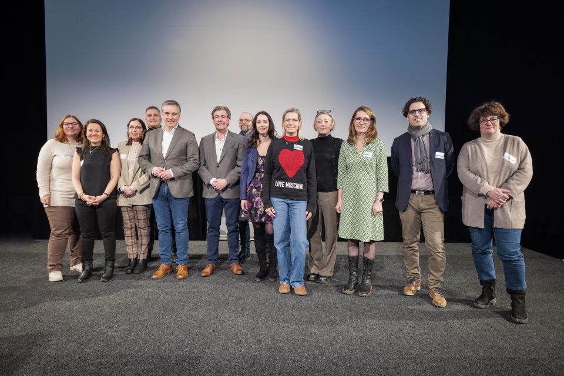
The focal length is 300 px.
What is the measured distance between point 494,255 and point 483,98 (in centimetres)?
218

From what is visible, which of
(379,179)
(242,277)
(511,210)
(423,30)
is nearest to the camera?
(511,210)

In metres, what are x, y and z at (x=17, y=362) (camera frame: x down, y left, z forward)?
(0.93, 1.41, 1.61)

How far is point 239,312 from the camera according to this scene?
2.21m

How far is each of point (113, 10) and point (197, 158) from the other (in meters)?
2.98

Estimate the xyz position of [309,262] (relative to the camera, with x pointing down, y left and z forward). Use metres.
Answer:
(0.73, -0.27, 2.98)

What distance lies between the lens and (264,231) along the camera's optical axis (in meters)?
2.92

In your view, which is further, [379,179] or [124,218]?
[124,218]

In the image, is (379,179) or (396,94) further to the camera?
(396,94)

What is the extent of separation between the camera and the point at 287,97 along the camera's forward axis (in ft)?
14.2

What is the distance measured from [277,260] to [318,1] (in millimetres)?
3591

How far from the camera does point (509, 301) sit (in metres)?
2.45

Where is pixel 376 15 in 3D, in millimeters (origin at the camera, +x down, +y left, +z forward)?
(-2412, -1327, 4223)

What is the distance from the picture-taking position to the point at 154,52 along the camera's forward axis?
4.29 meters

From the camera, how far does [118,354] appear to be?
1.68 meters

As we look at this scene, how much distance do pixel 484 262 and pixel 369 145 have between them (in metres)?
1.26

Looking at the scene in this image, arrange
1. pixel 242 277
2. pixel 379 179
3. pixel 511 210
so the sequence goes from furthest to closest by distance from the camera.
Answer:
pixel 242 277, pixel 379 179, pixel 511 210

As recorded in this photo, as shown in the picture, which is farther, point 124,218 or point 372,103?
point 372,103

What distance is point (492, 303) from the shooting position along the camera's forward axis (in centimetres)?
235

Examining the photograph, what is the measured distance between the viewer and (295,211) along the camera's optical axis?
249 cm

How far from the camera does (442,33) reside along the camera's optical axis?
13.9ft

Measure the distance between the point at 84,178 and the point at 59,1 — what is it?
3145mm

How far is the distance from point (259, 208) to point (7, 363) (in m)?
1.85
